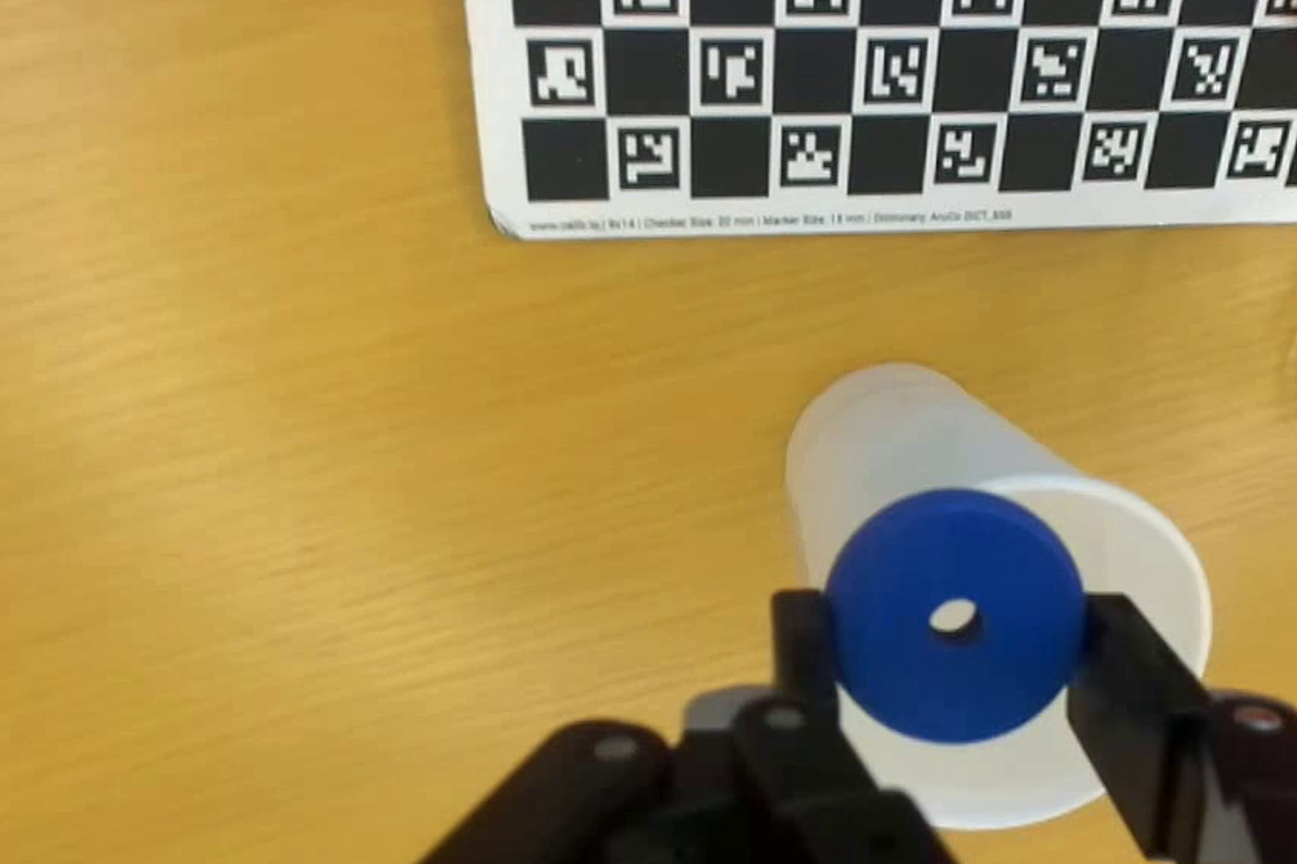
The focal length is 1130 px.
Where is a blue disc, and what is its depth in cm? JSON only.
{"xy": [953, 676], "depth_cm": 15.6}
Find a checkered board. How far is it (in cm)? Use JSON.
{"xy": [728, 92], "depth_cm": 26.9}
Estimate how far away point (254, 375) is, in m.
0.293
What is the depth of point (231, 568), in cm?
31.7
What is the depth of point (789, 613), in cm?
15.7
